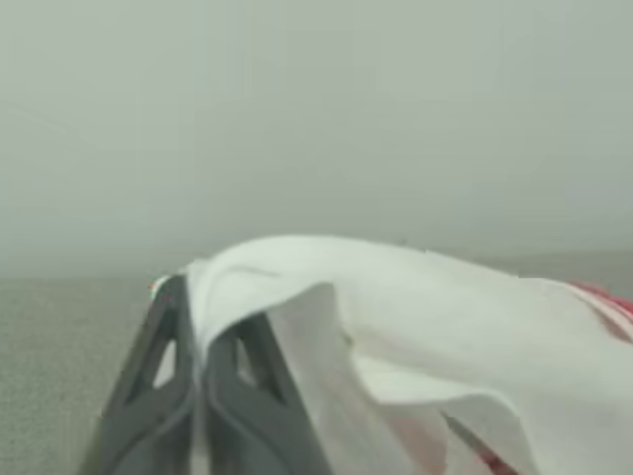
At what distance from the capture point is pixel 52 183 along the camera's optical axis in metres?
0.502

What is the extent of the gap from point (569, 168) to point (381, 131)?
168 mm

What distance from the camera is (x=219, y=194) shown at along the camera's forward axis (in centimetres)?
54.4

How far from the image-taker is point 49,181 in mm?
502

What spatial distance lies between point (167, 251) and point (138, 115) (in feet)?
0.387

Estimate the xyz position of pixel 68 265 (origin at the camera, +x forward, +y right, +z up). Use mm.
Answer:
(540, -197, -23)

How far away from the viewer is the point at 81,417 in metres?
0.285

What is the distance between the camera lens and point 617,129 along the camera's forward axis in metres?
0.608

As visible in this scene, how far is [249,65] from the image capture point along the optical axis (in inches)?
19.56

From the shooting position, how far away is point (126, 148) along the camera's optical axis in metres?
0.505

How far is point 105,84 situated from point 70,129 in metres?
0.042

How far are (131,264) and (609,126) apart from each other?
1.295 feet

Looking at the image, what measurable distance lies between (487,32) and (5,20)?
33.7 cm

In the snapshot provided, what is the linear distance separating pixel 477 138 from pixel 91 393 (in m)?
0.383

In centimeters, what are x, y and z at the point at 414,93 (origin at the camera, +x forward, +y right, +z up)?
(54.3, 7.0, 10.6)

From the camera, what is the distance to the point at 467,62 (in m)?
0.542

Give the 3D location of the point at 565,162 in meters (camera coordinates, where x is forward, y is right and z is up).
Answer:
(0.612, 0.196, 0.060)

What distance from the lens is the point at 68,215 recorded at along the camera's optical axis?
519mm
